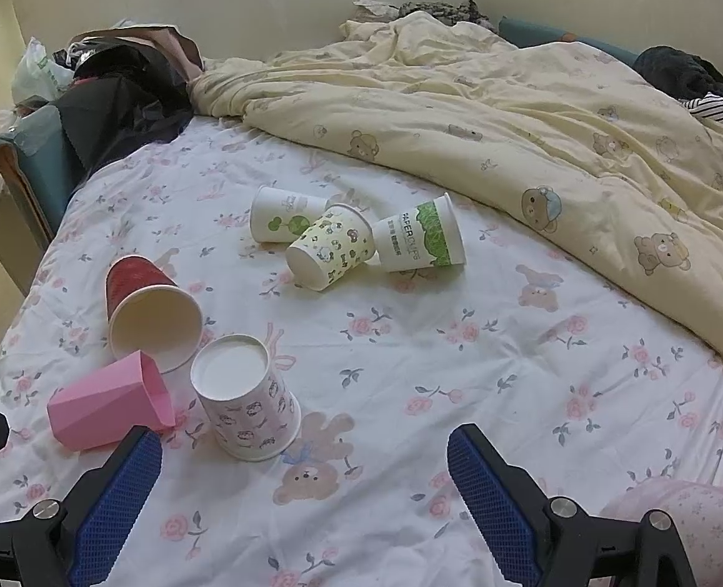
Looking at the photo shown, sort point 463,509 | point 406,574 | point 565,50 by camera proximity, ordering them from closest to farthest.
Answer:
point 406,574 < point 463,509 < point 565,50

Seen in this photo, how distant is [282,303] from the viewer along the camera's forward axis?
369 millimetres

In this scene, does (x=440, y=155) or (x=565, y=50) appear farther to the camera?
(x=565, y=50)

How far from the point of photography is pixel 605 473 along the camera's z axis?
0.680 feet

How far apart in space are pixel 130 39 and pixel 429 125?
1.164m

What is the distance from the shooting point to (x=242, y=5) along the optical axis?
3.952 feet

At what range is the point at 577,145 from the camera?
1.656ft

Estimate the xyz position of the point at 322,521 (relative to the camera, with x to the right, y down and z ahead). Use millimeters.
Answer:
(-20, 140, 207)

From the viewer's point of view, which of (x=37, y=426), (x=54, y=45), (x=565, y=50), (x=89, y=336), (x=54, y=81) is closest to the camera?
(x=37, y=426)

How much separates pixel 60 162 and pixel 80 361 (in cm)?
47.9

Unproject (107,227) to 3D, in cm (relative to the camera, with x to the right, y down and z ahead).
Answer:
(-38.2, -10.9, 49.0)

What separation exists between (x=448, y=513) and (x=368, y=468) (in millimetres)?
63

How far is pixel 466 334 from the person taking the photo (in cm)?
32.8

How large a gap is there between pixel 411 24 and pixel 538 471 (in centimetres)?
125.8

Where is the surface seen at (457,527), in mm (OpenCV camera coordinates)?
(67, 146, 208)

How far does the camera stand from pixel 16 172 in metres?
0.423

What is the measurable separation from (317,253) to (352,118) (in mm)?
326

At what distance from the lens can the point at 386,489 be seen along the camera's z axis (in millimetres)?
228

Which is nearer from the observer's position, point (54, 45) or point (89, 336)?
point (89, 336)

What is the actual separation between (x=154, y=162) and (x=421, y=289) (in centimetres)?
59.1

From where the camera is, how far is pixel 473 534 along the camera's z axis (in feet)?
0.662

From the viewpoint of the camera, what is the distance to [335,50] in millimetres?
1128

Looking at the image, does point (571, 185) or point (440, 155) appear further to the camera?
point (440, 155)
